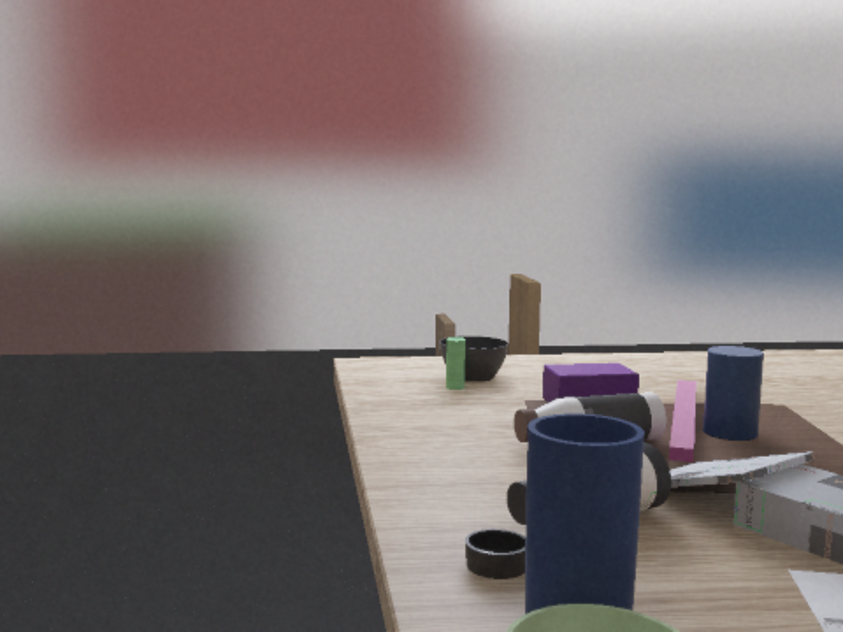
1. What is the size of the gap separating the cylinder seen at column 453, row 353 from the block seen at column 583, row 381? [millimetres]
about 95 mm
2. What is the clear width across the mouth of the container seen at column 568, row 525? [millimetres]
about 56 mm
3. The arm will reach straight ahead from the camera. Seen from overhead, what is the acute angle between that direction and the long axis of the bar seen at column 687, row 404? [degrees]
about 16°
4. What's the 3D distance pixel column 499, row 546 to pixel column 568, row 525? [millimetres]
about 134 mm
